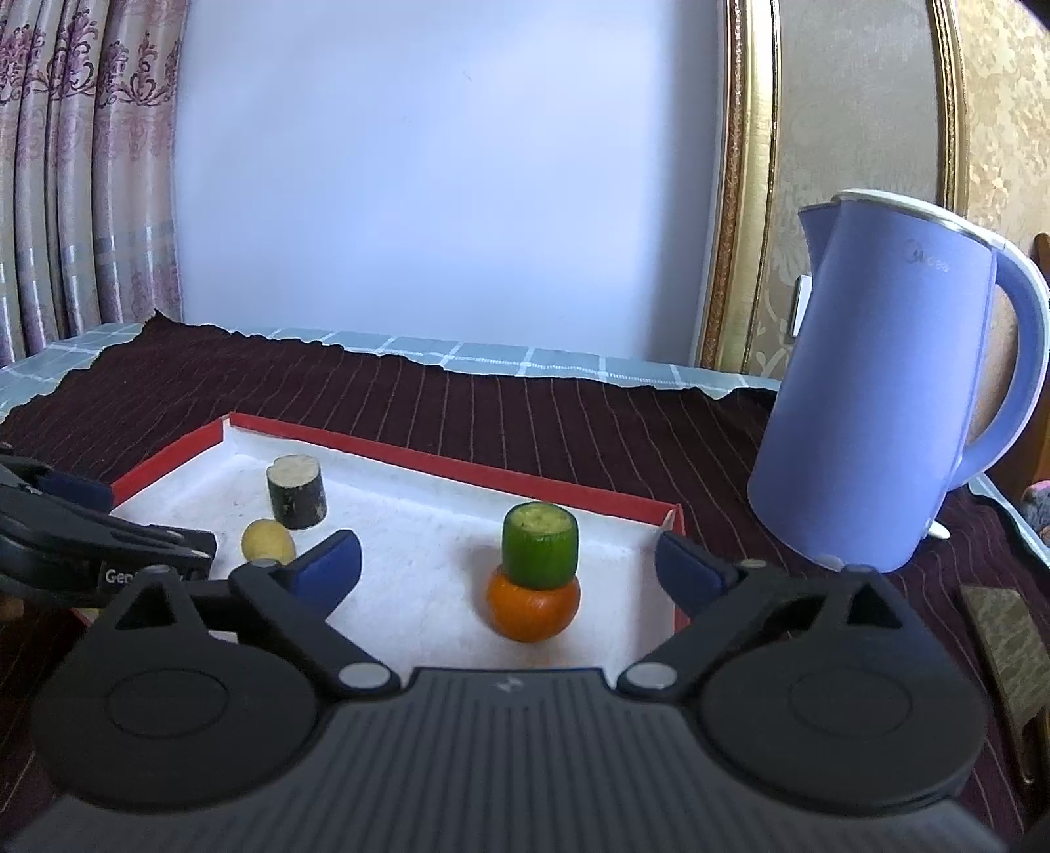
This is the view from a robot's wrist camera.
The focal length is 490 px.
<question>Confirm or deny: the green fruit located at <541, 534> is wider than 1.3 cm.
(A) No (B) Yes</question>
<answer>(B)</answer>
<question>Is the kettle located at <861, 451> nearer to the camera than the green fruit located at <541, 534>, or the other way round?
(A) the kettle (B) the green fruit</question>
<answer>(B)</answer>
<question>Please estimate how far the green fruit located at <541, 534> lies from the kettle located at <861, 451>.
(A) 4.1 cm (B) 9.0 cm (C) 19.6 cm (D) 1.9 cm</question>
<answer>(C)</answer>
